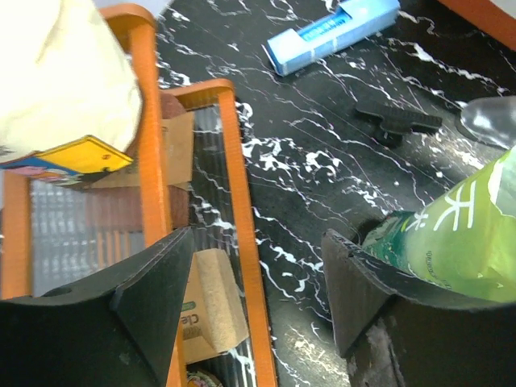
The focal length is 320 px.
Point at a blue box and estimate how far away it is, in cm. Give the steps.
Position in the image: (357, 19)
Edge pixels: (327, 16), (343, 48)
Size in the image = √((343 − 327)² + (48 − 16)²) = 36 px
Actual size ≈ 4.5 cm
Depth = focal length × actual size ÷ size in the image = 320 × 4.5 ÷ 36 = 40.0 cm
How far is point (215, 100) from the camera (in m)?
0.414
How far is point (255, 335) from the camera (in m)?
0.340
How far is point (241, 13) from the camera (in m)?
0.443
